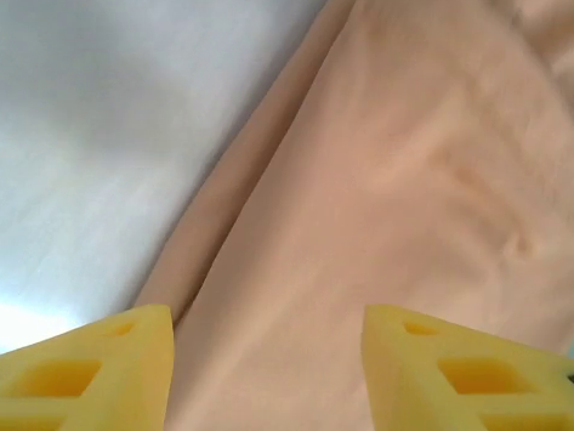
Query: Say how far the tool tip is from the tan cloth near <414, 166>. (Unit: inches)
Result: Roughly 3.8 inches
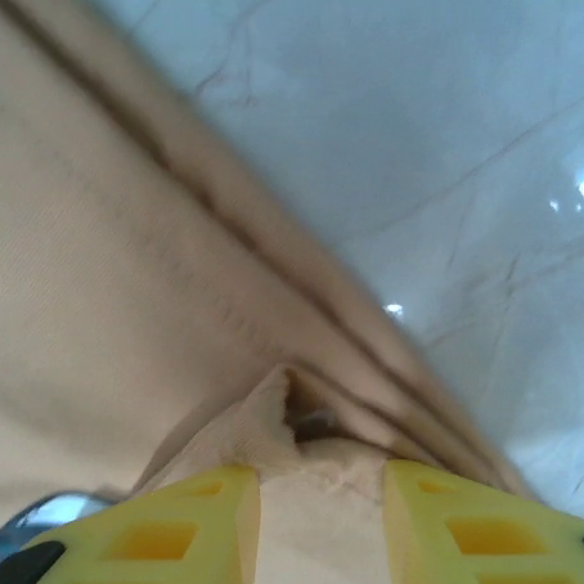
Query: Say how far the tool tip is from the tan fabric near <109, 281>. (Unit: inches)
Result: Roughly 2.1 inches
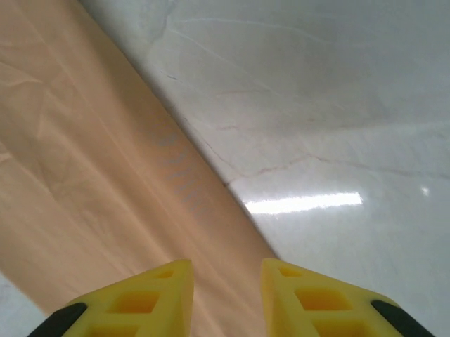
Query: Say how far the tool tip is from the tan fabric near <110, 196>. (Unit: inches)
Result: Roughly 4.4 inches
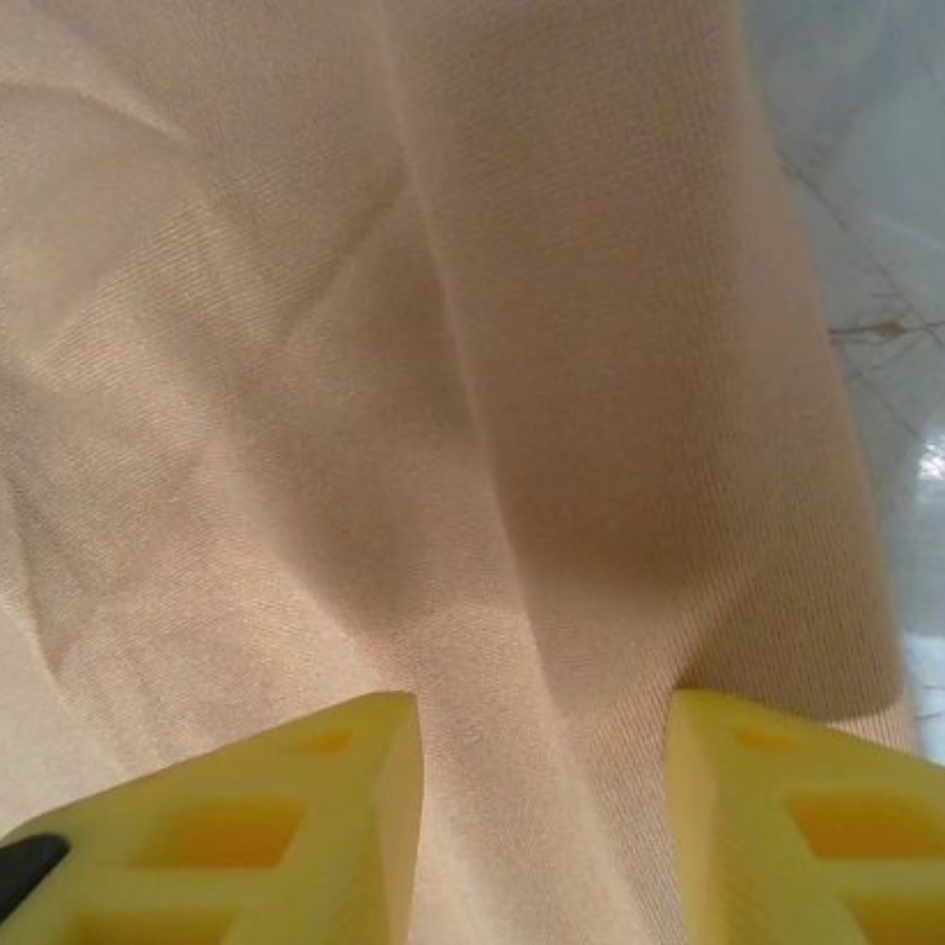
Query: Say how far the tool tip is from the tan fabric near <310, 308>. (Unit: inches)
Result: Roughly 2.0 inches
